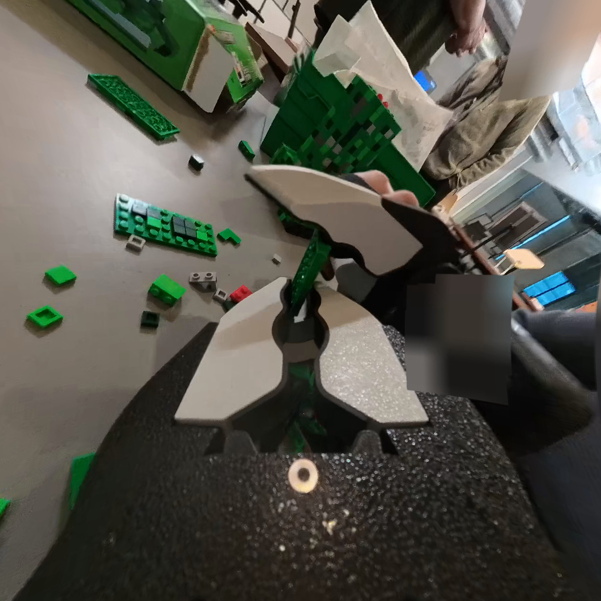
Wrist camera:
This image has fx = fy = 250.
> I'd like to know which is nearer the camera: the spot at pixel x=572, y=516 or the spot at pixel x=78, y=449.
spot at pixel x=78, y=449
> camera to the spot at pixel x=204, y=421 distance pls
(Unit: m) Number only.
0.063
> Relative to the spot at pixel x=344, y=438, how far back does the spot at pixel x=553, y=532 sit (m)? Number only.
0.129
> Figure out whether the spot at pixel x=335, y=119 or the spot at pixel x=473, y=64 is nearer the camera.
spot at pixel x=335, y=119
